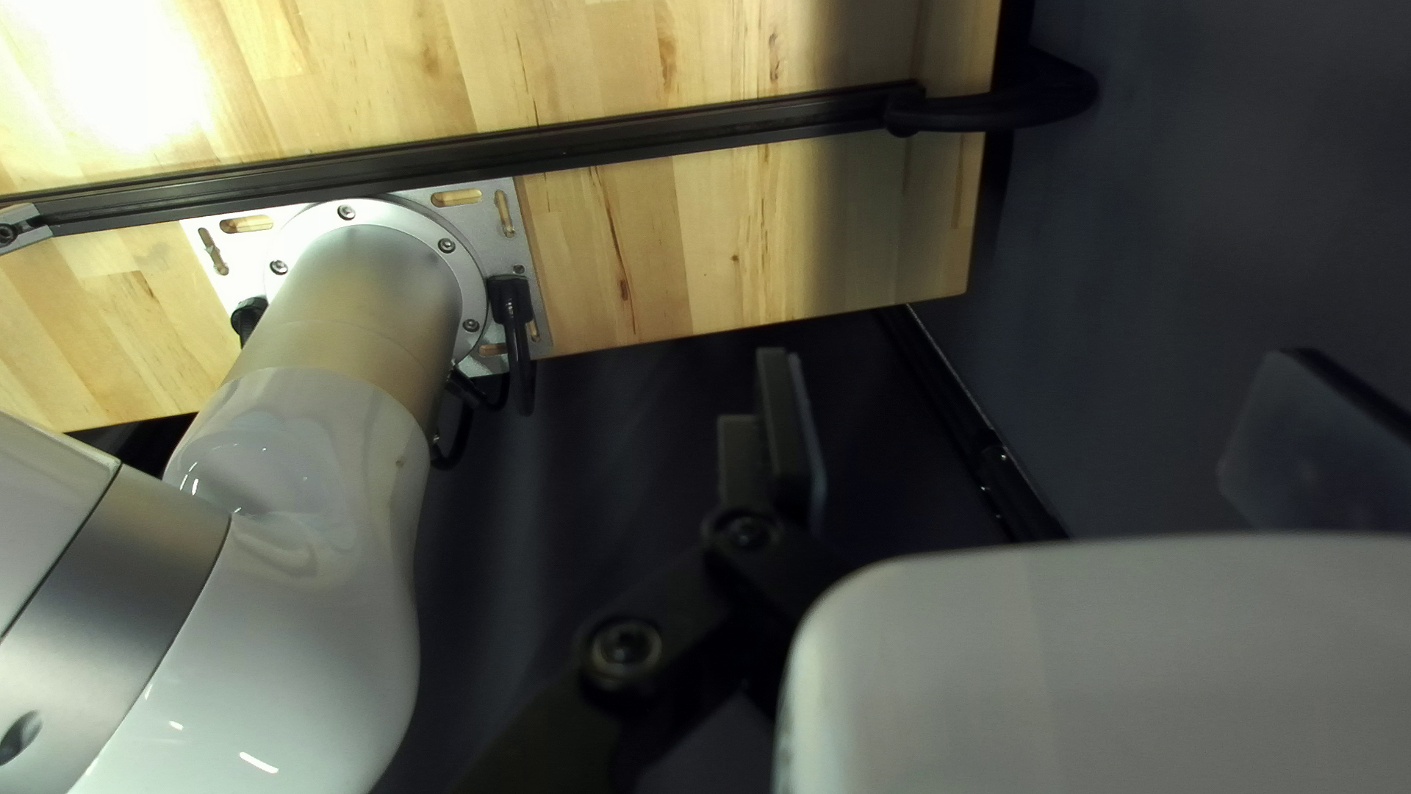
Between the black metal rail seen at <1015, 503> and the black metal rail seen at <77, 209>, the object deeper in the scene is the black metal rail seen at <1015, 503>.
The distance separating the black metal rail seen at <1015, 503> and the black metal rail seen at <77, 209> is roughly 646mm.
